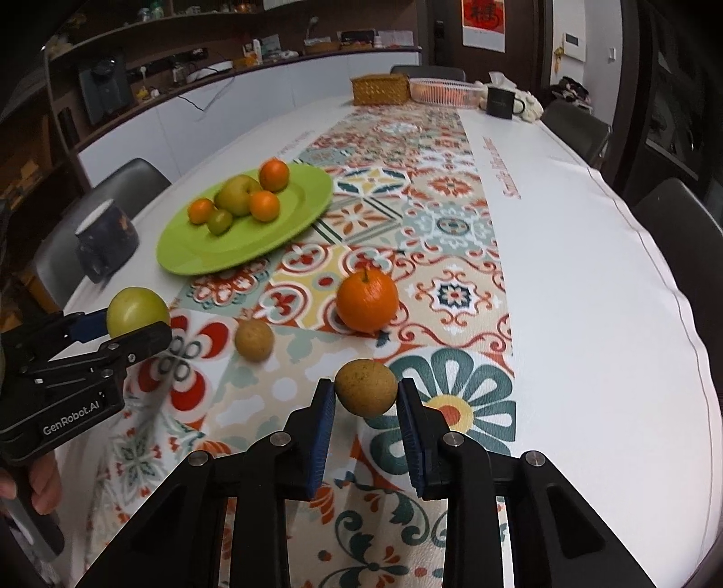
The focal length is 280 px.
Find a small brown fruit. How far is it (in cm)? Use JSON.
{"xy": [366, 387], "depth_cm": 11.2}
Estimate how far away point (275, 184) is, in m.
0.300
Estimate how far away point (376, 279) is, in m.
0.168
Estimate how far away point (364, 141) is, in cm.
43.5
